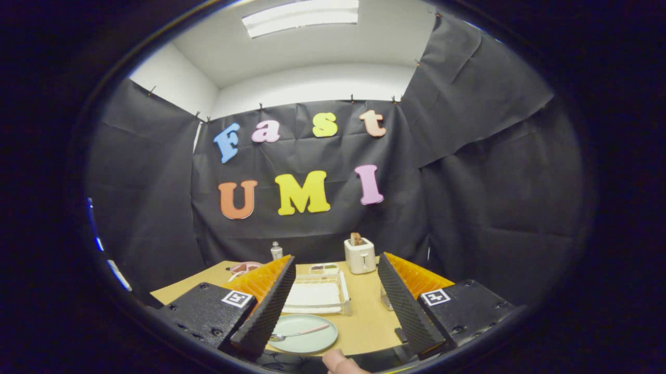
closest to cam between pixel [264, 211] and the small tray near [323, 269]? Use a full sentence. Between pixel [264, 211] and the small tray near [323, 269], the one closer to the camera is the small tray near [323, 269].
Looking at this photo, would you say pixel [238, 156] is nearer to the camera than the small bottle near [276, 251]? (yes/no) no
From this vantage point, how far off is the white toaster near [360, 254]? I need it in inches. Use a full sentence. The distance from the camera to the white toaster near [360, 254] is 28.8 inches.
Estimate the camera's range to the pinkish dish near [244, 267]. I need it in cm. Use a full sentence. The distance from the camera to the pinkish dish near [244, 267] is 77.4 centimetres.
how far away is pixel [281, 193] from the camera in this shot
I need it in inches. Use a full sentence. In this image, the depth of pixel [281, 193] is roughly 43.0 inches.
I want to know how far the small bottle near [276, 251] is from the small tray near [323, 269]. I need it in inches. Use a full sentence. Between the small bottle near [276, 251] and the small tray near [323, 269], the distance is 10.9 inches.
